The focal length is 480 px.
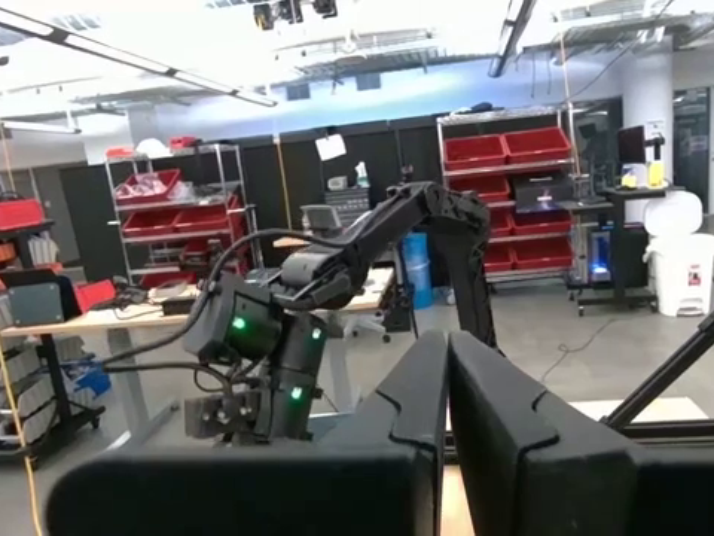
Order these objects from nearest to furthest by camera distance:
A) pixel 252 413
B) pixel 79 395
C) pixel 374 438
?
pixel 374 438 → pixel 252 413 → pixel 79 395

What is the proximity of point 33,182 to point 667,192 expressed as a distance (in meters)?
5.950

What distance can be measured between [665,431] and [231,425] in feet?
2.209

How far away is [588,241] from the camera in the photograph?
396.7 cm

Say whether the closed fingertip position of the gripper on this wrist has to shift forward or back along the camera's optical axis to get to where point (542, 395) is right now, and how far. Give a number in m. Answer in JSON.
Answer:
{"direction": "back", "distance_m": 0.038}

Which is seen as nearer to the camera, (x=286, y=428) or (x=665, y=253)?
(x=286, y=428)

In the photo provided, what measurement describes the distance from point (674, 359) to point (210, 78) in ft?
16.641

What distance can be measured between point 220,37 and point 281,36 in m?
0.525

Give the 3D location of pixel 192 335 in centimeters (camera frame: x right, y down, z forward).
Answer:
(-14.7, 6.1, 44.9)

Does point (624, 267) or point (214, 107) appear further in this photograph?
point (214, 107)

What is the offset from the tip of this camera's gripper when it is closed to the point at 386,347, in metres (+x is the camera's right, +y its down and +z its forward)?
(0.205, 0.575, 3.495)

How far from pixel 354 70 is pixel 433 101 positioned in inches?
35.15

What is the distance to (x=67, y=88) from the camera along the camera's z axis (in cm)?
519.7

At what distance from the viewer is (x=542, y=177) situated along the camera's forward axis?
4302 mm

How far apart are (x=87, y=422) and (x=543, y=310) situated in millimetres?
3399

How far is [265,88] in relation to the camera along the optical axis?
17.538 feet

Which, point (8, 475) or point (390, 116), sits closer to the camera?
point (8, 475)

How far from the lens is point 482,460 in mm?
74

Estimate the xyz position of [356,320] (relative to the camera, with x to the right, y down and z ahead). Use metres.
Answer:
(0.004, 0.427, 3.919)

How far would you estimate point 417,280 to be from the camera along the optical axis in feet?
14.011

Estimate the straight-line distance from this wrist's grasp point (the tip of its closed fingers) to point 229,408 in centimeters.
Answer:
35.3

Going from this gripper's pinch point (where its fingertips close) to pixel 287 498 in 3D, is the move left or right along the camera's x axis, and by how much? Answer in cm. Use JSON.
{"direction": "left", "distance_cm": 2.6}

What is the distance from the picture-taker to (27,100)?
5.187 metres

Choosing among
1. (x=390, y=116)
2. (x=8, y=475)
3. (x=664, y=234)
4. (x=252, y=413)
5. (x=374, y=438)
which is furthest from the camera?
(x=390, y=116)

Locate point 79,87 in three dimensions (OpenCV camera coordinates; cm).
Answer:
(-281.1, -184.5, 517.8)

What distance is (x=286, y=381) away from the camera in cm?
44.8

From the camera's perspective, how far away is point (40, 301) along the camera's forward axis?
242.1 cm
